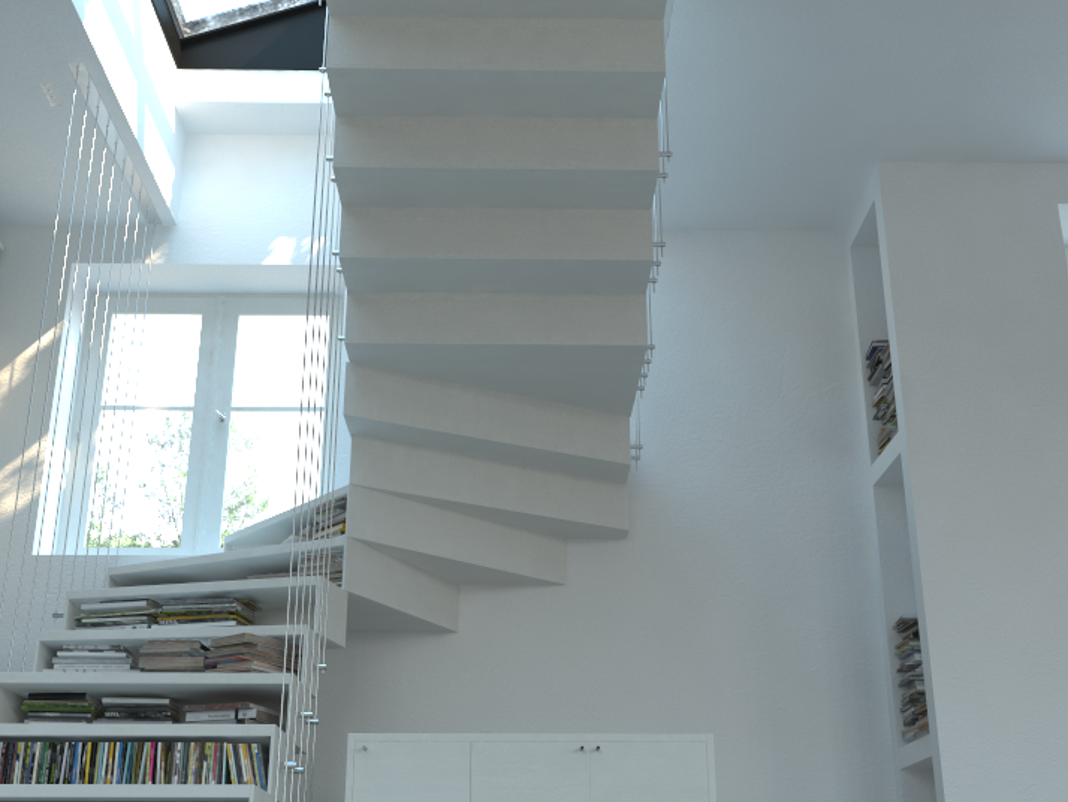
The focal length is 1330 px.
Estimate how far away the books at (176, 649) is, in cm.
404.4
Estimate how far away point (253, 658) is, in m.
3.963
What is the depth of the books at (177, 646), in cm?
404.9
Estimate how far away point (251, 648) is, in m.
3.974
